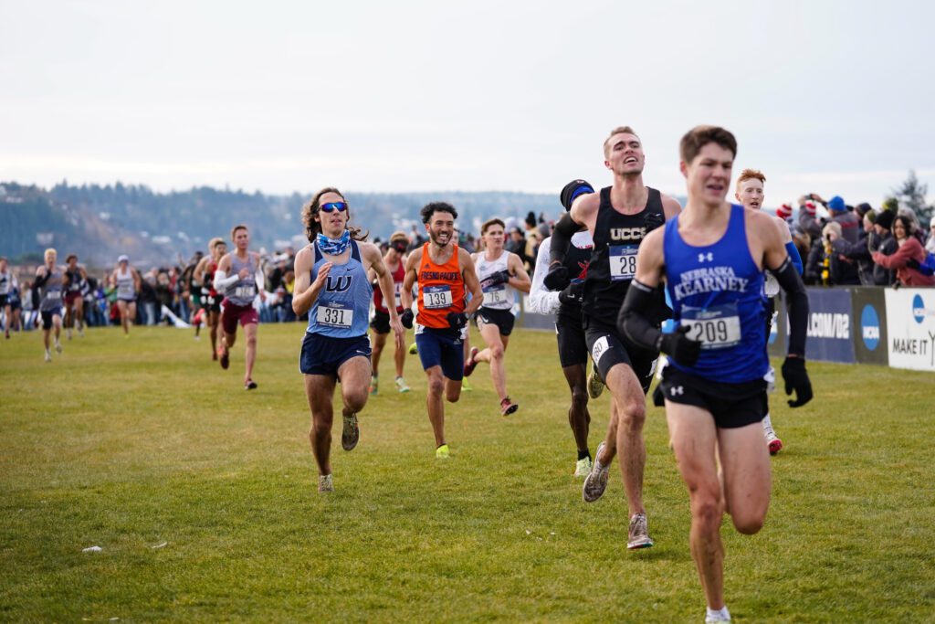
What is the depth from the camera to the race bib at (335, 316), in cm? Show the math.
Edge pixels: (316, 315), (353, 318)
Actual size across the line of sight ~ 28.7 cm
Size in the image = sqrt((353 - 316)**2 + (318 - 315)**2) = 37 px
Focal length ~ 1200 px
Depth = focal length * actual size / size in the image = 1200 * 28.7 / 37 = 930.8 cm
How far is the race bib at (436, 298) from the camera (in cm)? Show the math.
Edge pixels: (423, 297), (452, 297)
Actual size across the line of sight ~ 28.4 cm
Size in the image = 452 - 423 = 29 px
Depth = focal length * actual size / size in the image = 1200 * 28.4 / 29 = 1175.2 cm
